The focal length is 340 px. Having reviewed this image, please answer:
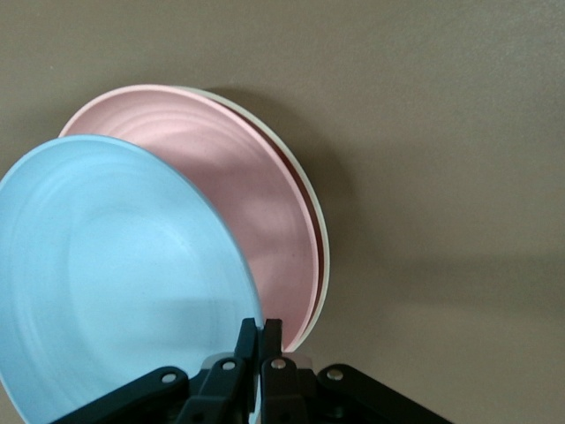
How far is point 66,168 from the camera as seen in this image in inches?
7.01

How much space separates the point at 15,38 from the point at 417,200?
1.055ft

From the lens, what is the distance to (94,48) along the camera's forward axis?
24.1cm

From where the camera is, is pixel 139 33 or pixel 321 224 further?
pixel 139 33

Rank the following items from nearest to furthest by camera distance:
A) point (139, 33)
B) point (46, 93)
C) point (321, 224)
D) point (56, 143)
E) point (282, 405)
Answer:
point (282, 405), point (56, 143), point (321, 224), point (139, 33), point (46, 93)

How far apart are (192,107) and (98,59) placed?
9.7 centimetres

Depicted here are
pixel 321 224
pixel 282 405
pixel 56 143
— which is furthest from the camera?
pixel 321 224

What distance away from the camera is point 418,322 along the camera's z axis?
22.1 centimetres

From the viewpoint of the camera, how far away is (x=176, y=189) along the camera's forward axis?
170mm

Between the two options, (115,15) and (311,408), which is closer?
(311,408)

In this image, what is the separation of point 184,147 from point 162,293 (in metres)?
0.092

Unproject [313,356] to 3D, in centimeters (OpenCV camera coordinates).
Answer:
(2.1, 10.3, 24.4)

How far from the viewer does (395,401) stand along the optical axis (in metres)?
0.095

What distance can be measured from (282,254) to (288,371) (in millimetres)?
103

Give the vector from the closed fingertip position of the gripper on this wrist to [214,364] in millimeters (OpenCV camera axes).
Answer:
(-14, -7, -45)

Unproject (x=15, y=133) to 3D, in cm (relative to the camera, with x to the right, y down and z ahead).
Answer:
(-23.3, -6.9, 29.3)

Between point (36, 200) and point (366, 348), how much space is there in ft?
0.737

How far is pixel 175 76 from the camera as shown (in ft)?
0.744

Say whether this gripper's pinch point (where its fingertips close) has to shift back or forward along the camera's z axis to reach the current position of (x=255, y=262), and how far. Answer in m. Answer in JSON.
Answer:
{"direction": "forward", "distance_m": 0.056}

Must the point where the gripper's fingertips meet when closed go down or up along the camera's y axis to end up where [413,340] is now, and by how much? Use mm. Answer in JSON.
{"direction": "down", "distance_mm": 24}

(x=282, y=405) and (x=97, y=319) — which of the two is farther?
(x=97, y=319)

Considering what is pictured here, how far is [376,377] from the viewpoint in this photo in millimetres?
234

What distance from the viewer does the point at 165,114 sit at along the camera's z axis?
21.4cm

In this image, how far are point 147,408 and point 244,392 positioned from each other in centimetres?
3.1

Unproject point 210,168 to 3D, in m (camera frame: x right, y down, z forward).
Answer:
(-0.047, -0.029, 0.217)

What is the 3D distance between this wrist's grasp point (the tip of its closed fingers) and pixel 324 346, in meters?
0.095

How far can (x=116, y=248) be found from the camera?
202mm
